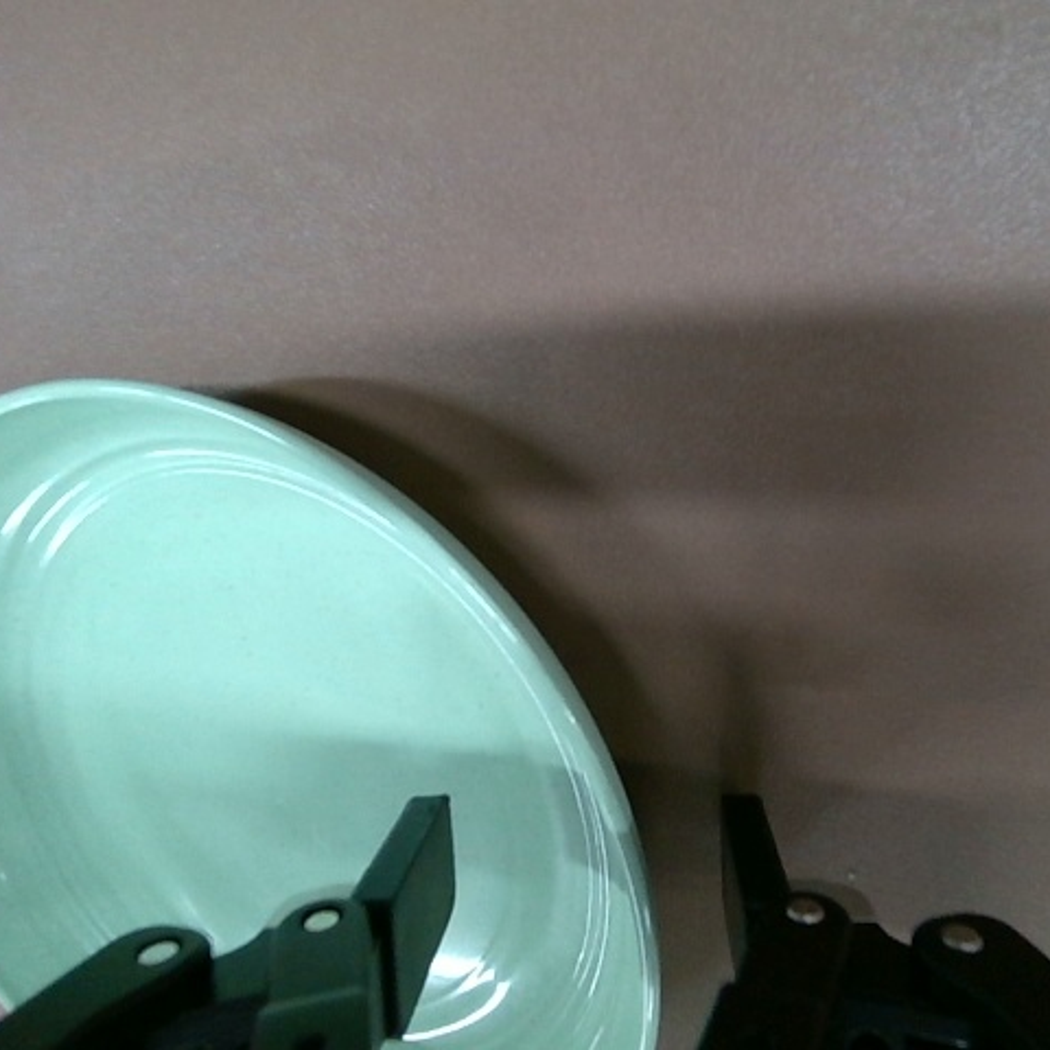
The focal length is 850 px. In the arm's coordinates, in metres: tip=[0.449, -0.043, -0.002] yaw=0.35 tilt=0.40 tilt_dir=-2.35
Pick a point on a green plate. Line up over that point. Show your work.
Green plate: at (197, 657)
Going straight down, the gripper lands at: (583, 836)
Error right in the image ≈ -0.091 m
Error up in the image ≈ 0.024 m
Image right, in the arm's axes = (cos(yaw), sin(yaw)) = (cos(0.35), sin(0.35)) = (0.939, 0.343)
Image up, in the arm's axes = (-sin(yaw), cos(yaw)) = (-0.343, 0.939)
Move = error right * image right + error up * image up = -0.091 * (0.939, 0.343) + 0.024 * (-0.343, 0.939) = (-0.094, -0.009) m
Target = tip + move = (0.449, -0.043) + (-0.094, -0.009) = (0.355, -0.052) m
Distance to move = sqrt((-0.094)^2 + (-0.009)^2) = 0.094 m
Lined up before the move (within 0.02 m)? 0.094 >= 0.02, so no
